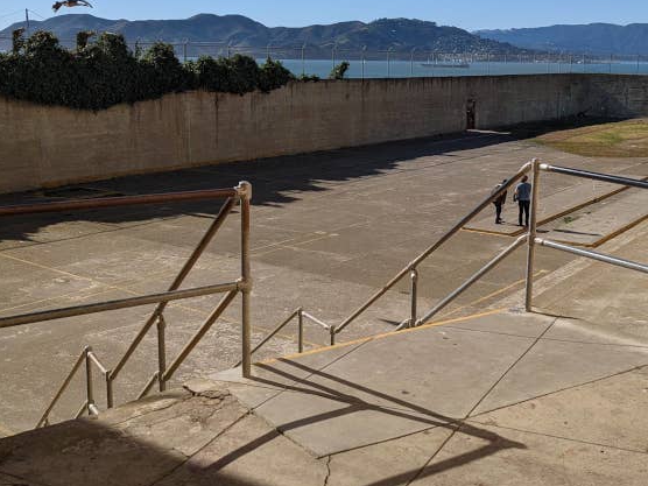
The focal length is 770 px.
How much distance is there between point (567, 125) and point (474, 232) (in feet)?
107

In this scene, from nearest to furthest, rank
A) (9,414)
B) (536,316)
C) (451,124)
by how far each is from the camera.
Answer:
1. (536,316)
2. (9,414)
3. (451,124)

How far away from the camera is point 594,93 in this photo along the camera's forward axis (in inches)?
2116

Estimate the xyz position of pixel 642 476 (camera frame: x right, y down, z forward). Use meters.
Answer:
(1.48, 1.08, 3.46)

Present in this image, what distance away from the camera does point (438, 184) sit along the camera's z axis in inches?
1054

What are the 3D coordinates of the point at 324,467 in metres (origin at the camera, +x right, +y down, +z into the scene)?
(0.01, 1.07, 3.70)

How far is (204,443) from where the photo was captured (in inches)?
156

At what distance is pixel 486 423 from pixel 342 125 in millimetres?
34360

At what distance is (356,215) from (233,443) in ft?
57.9

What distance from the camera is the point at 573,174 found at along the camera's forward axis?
5.57 metres

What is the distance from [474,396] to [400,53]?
4486cm

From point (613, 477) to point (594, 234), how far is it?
51.7 ft

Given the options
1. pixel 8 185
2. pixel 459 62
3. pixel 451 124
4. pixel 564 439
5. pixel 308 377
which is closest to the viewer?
pixel 564 439

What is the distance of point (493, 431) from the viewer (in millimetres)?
3983

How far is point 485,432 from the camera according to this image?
397 centimetres

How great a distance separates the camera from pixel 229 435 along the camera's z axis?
4.05 meters

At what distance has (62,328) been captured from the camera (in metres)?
12.4

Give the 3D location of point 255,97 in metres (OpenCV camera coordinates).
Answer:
(-2.90, -6.30, 33.44)

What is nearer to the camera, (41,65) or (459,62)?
(41,65)

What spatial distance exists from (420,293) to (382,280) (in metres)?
1.10

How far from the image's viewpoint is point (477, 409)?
14.0ft

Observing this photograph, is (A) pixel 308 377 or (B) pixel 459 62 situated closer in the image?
(A) pixel 308 377

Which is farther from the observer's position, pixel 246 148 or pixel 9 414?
pixel 246 148
